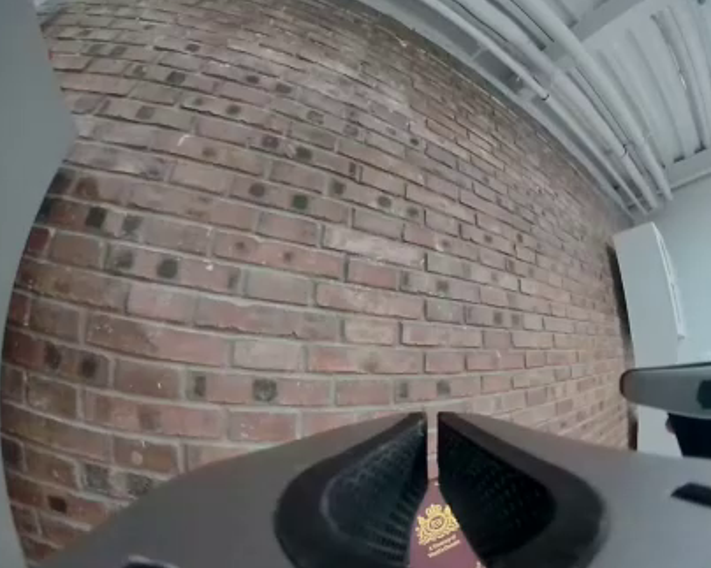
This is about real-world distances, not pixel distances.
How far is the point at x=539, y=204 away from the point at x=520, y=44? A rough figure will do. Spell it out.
Seventy-seven centimetres
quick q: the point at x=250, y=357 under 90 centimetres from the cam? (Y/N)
Y
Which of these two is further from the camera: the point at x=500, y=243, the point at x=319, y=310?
The point at x=500, y=243
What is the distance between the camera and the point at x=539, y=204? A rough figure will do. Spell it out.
Eighty-nine centimetres
